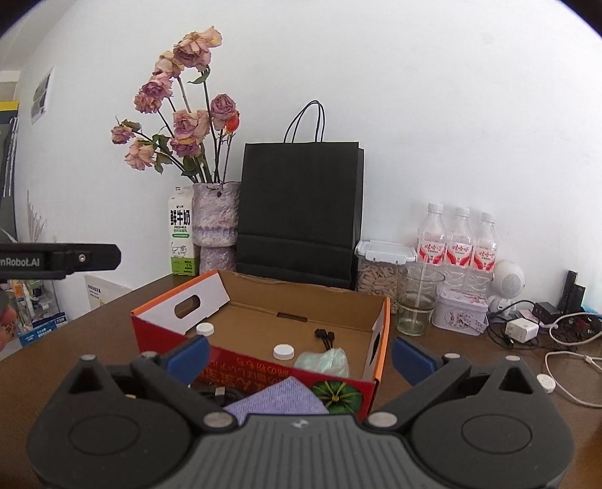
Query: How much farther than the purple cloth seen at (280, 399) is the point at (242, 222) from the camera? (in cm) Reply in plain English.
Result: The extra depth of the point at (242, 222) over the purple cloth seen at (280, 399) is 36 centimetres.
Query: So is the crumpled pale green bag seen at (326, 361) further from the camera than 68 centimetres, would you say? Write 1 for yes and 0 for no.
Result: 0
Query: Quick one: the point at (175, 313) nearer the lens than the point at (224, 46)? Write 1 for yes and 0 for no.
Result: 1
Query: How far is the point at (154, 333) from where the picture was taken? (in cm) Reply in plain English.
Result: Seen from the camera, the point at (154, 333) lies at a depth of 32 centimetres.
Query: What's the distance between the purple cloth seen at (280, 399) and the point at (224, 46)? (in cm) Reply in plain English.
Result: The direct distance between the purple cloth seen at (280, 399) and the point at (224, 46) works out to 86 centimetres.
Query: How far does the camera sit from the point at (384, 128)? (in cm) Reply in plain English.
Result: The range from the camera to the point at (384, 128) is 54 centimetres.
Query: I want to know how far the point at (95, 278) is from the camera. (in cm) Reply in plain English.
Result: From the lens, the point at (95, 278) is about 103 centimetres away.
